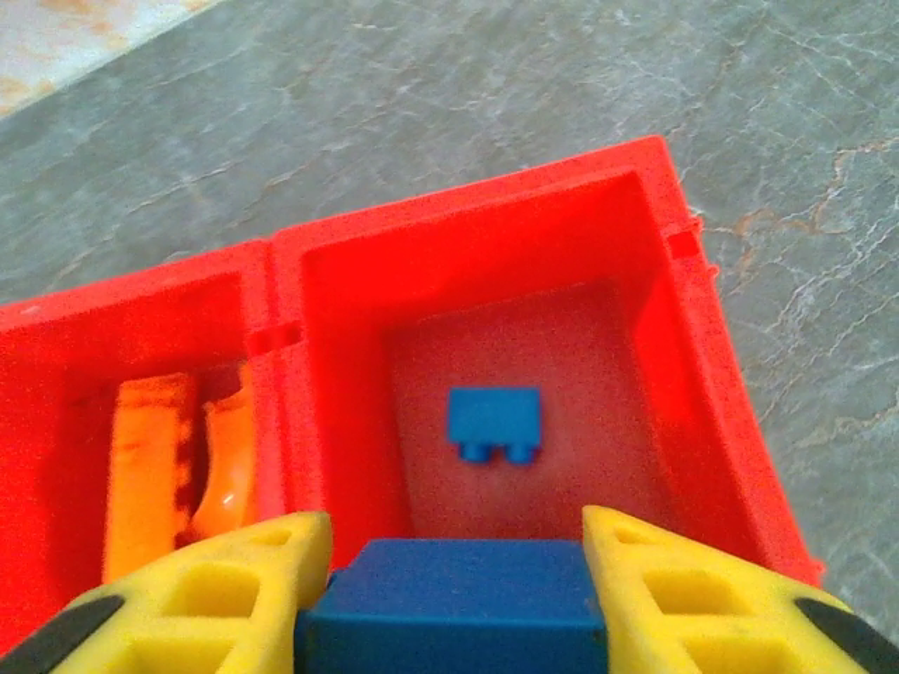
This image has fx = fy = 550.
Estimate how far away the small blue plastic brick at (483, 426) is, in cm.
18.5
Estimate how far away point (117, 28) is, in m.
0.33
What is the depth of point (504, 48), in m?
0.27
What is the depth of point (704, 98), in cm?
24.0
